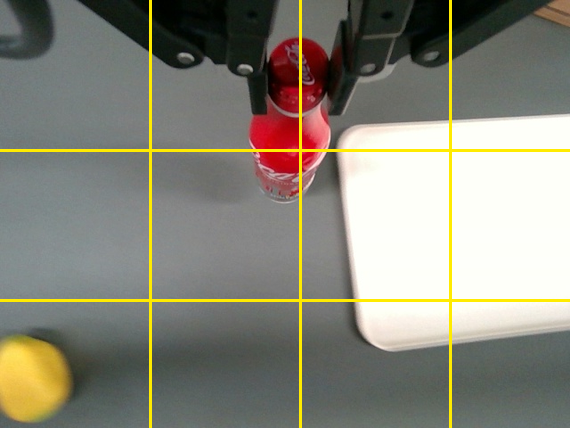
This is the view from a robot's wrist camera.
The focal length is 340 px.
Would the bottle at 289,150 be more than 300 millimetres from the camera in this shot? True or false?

false

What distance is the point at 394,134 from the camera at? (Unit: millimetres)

431 millimetres

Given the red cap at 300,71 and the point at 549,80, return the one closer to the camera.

the red cap at 300,71

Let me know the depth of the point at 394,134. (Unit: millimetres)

431 millimetres

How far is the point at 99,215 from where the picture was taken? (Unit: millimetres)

392 millimetres

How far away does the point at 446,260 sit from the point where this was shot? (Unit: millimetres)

413 millimetres

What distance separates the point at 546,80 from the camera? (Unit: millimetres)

461 millimetres

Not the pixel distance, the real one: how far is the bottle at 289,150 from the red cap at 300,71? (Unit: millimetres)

58 millimetres

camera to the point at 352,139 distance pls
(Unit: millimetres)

425 millimetres

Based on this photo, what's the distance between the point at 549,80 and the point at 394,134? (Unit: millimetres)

238 millimetres

